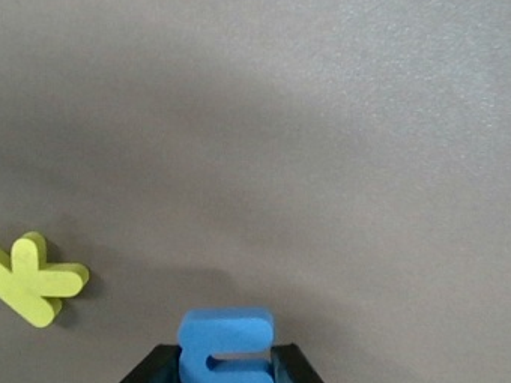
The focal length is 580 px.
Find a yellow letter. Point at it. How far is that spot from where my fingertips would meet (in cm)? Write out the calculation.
Where the fingertips would meet: at (227, 368), depth: about 16.4 cm
Yellow letter: at (26, 275), depth: about 17.3 cm
Forward = object depth - fingertip depth = 17.3 - 16.4 = 0.9 cm
Right of the fingertips: about -6.1 cm
Down from the fingertips: about -2.4 cm
Distance = sqrt(forward^2 + right^2 + down^2) = sqrt(0.9^2 + (-6.1)^2 + (-2.4)^2) = 6.6 cm
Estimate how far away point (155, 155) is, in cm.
17.6
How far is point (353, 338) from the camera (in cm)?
18.5
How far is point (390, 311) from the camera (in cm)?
18.4
